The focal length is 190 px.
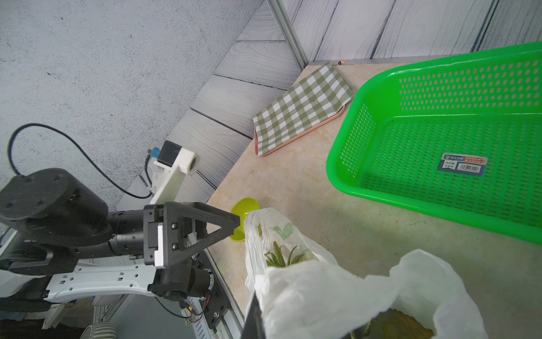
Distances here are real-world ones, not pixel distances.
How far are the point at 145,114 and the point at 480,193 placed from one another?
0.75 meters

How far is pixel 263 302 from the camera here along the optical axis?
7.7 centimetres

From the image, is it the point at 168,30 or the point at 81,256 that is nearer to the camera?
the point at 81,256

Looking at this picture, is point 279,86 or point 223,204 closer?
point 223,204

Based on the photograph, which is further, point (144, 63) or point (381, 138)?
point (144, 63)

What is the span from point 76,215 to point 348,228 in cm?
41.2

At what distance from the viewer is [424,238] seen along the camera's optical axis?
0.30m

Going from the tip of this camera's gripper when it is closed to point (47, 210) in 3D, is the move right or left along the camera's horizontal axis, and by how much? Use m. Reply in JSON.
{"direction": "left", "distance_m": 0.223}

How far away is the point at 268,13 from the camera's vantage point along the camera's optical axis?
0.64m

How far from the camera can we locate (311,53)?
2.309 ft

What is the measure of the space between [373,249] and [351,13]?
563mm

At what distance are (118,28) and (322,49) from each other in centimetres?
59.3

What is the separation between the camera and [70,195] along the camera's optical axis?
20.4cm

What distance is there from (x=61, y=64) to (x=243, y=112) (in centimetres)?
46.7

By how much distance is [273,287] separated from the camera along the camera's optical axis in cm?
7.7

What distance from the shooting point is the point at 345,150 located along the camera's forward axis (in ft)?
1.20

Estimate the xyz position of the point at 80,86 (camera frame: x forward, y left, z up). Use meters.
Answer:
(0.454, 0.448, 0.212)

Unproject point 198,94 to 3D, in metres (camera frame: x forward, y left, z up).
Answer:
(0.608, 0.222, 0.257)

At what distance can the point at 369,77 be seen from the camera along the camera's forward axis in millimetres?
516

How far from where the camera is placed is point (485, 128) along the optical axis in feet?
1.04

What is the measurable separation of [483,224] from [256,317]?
0.28m

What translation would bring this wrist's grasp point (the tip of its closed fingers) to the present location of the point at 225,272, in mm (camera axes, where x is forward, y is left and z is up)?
(404, 110, -175)

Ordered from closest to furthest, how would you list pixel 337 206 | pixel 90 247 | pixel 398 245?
pixel 90 247 < pixel 398 245 < pixel 337 206

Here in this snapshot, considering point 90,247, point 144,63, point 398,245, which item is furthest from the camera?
point 144,63

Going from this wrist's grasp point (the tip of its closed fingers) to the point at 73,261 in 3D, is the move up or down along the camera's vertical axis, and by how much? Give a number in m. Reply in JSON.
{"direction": "down", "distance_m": 0.054}

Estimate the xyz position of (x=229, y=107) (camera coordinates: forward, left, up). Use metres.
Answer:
(0.670, 0.136, 0.239)

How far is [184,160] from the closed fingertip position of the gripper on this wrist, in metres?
0.20
